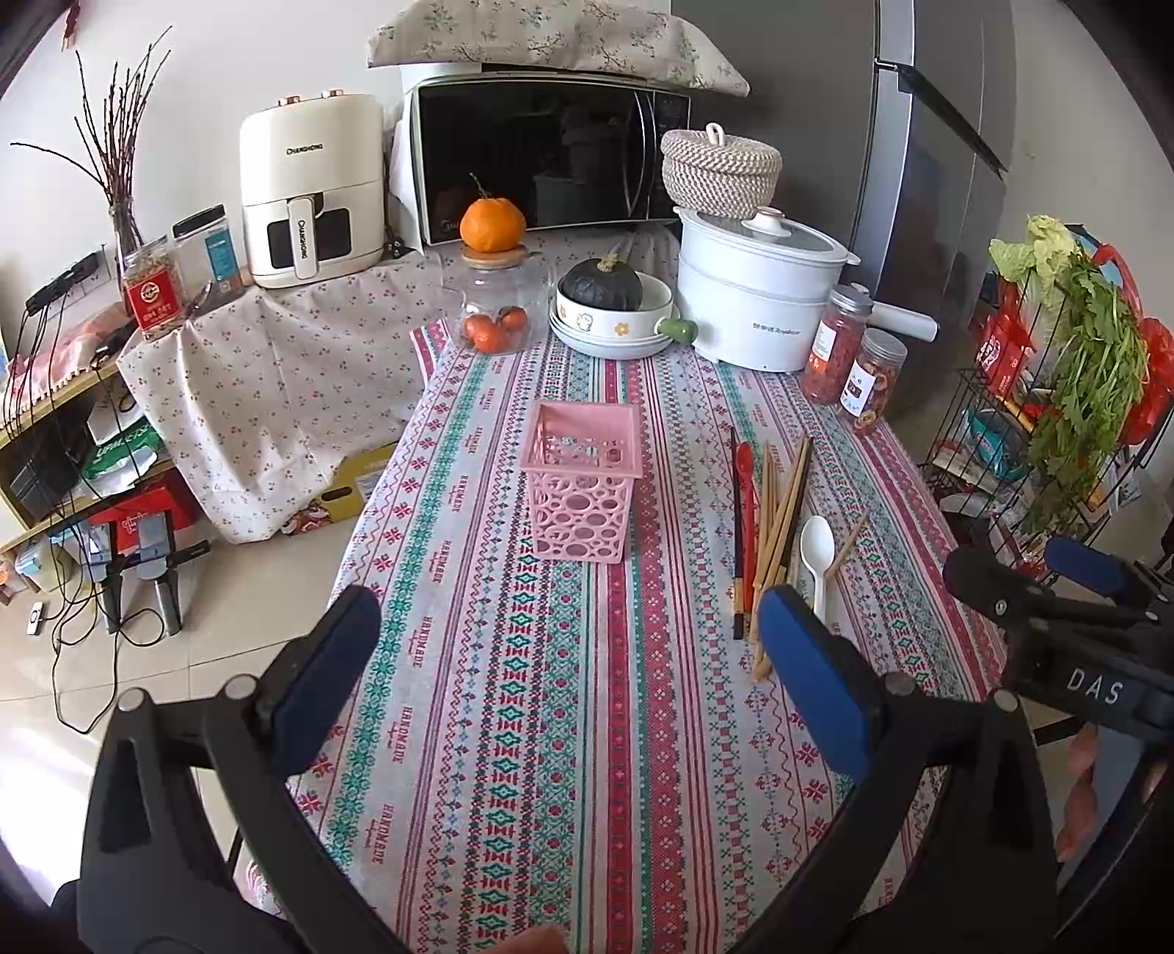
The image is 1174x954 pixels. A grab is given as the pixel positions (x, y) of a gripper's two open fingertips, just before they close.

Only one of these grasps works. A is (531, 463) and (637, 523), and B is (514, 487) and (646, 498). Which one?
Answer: B

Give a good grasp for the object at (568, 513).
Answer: [[516, 484], [645, 491]]

